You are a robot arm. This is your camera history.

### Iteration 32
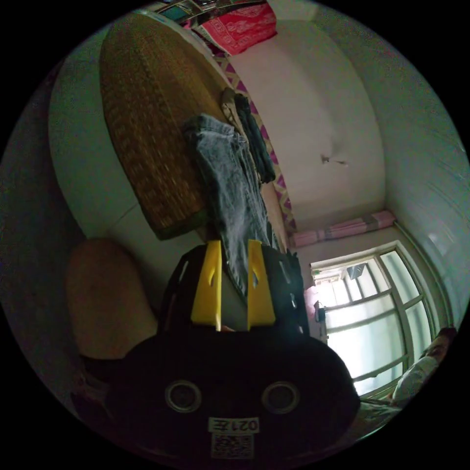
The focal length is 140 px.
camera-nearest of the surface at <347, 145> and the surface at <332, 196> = The surface at <347, 145>
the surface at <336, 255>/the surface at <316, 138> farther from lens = The surface at <336, 255>
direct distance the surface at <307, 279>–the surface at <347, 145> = 8 feet

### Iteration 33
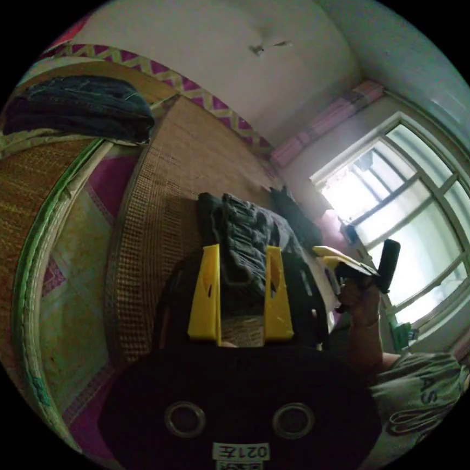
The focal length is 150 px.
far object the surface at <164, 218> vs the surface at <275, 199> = The surface at <275, 199>
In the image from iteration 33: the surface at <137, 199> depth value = 1 foot
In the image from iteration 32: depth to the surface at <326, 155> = 6 feet
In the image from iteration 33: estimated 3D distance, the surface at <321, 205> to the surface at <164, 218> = 6 feet
